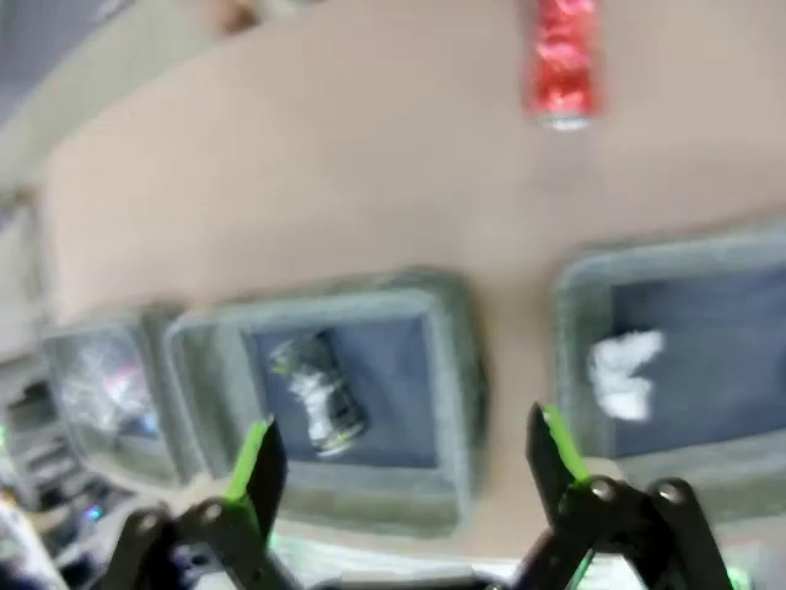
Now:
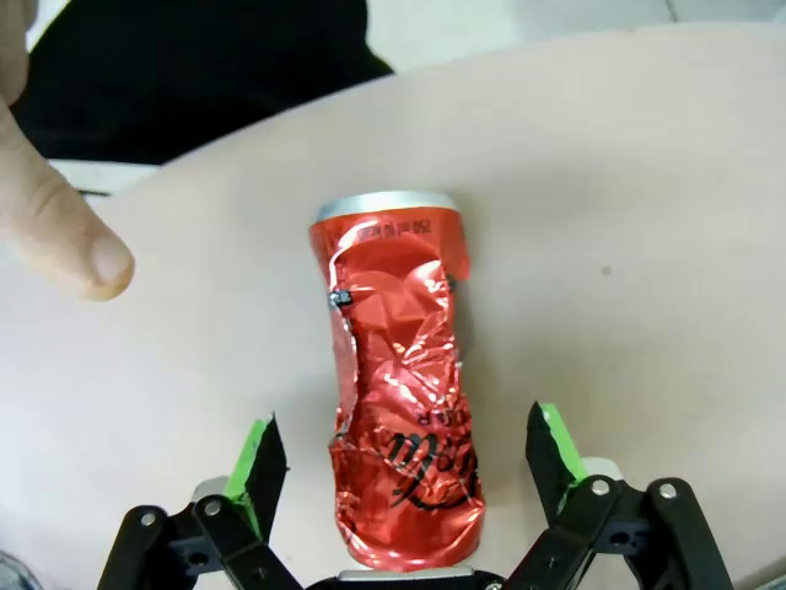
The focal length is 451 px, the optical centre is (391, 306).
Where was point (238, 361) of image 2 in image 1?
[483, 53]
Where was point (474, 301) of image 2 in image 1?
[602, 29]
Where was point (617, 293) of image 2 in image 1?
[663, 33]
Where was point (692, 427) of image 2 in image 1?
[706, 98]
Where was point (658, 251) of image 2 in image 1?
[680, 20]
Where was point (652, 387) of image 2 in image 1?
[684, 75]
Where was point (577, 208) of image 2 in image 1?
[644, 0]
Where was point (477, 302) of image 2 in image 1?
[603, 30]
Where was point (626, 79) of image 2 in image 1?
out of view
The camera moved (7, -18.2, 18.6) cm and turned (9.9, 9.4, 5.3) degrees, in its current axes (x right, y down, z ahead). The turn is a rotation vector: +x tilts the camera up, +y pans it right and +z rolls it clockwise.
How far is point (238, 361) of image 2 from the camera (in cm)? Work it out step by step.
Match in image 1: (483, 53)
Lens distortion: too large to triangulate
Estimated depth ~ 19.1 cm
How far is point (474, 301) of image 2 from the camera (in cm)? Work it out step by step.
Match in image 1: (602, 29)
Lens distortion: too large to triangulate
Estimated depth ~ 16.4 cm
